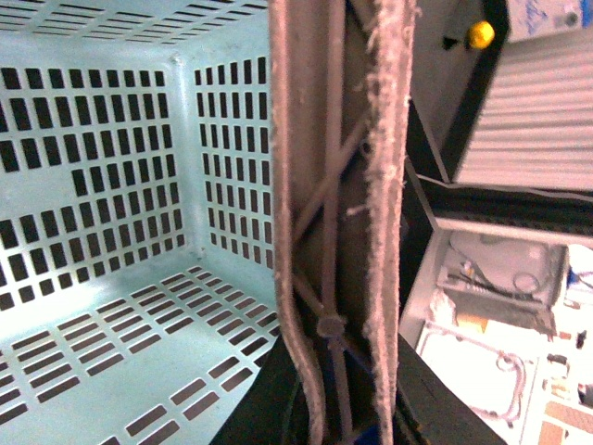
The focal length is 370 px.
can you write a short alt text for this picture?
a close-up view past a brownish bar into an empty pale container with perforated sides, with a cluttered area off to the right.

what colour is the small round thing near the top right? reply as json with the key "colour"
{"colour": "yellow"}

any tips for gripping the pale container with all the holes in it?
hold it by a solid edge and keep the fingertips from catching in the holes.

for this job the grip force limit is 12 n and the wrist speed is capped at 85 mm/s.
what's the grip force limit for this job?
the grip force limit is 12 n.

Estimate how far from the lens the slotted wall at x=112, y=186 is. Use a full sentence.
The slotted wall at x=112, y=186 is at a depth of 309 millimeters.

